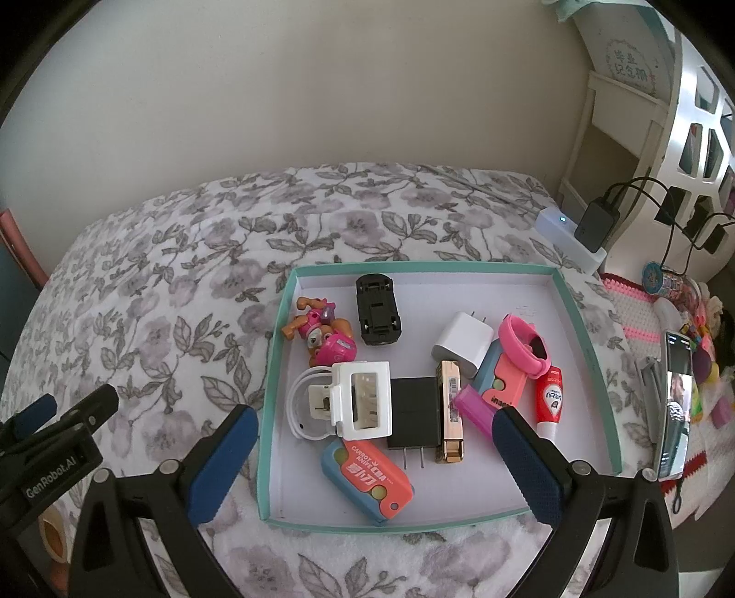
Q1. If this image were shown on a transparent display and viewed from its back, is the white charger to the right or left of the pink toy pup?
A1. left

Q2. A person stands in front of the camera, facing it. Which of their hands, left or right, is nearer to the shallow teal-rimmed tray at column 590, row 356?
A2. left

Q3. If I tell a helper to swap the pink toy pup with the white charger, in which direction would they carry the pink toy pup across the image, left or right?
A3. right

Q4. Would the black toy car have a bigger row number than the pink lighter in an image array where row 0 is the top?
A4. no

